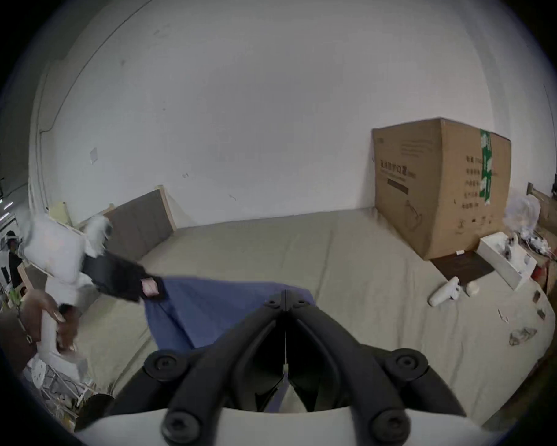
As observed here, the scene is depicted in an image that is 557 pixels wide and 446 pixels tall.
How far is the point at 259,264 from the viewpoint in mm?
665

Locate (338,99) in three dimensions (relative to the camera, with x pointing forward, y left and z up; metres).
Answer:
(0.797, -0.343, 0.712)

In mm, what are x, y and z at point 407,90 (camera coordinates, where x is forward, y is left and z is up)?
(662, -795, 827)

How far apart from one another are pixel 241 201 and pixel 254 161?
11.03 inches

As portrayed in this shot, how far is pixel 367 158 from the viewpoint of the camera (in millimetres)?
914

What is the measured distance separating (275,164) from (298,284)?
738mm

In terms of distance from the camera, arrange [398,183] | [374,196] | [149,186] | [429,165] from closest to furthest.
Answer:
1. [429,165]
2. [398,183]
3. [374,196]
4. [149,186]

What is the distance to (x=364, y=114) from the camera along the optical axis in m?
0.807

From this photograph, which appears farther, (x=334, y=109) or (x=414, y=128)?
(x=334, y=109)

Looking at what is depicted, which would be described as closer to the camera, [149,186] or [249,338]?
[249,338]

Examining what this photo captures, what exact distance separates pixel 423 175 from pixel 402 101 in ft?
2.228

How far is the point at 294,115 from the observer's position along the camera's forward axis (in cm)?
87.8

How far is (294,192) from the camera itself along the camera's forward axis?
1.065m

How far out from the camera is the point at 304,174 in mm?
1015

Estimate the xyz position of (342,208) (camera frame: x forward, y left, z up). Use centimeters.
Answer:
(106.0, -41.0, 9.5)

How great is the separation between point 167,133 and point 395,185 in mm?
1495

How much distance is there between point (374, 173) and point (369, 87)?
546mm

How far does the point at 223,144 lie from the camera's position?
3.285 feet

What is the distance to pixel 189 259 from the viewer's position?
78.6 centimetres

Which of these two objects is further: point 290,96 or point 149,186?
point 149,186

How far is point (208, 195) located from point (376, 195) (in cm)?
112.7

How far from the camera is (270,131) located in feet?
3.065

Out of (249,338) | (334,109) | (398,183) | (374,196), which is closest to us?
(249,338)
